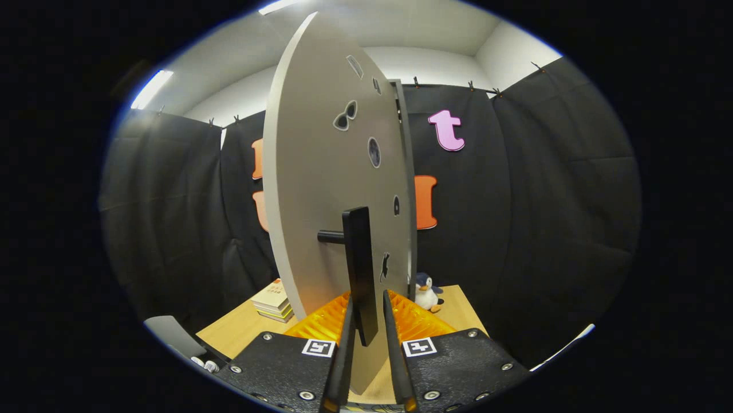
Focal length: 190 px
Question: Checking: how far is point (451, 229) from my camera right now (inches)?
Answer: Estimated at 31.8 inches.

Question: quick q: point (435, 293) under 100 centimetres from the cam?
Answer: Yes

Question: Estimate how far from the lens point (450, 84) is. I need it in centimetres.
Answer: About 74.4 centimetres from the camera.

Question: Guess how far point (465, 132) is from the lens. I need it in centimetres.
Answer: It's 75.7 centimetres away.

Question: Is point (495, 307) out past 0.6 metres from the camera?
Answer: Yes

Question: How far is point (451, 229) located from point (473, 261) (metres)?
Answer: roughly 0.226 metres

